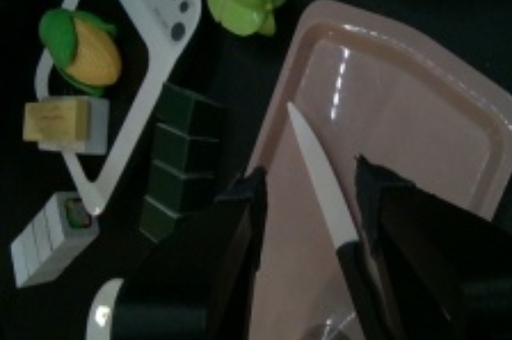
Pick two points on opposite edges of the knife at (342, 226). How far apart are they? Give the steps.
Physical size ≈ 1.3 cm
Opposite edges: (330, 231), (352, 224)
Size in the image = sqrt((352 - 330)^2 + (231 - 224)^2) = 23 px
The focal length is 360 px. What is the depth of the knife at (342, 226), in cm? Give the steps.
Depth = focal length * physical size / size in the image = 360 * 1.3 / 23 = 20.3 cm
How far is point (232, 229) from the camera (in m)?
0.095
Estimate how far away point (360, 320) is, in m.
0.204
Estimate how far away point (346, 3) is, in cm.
22.8
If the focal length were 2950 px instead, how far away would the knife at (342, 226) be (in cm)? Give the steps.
Depth = focal length * physical size / size in the image = 2950 * 1.3 / 23 = 166.7 cm
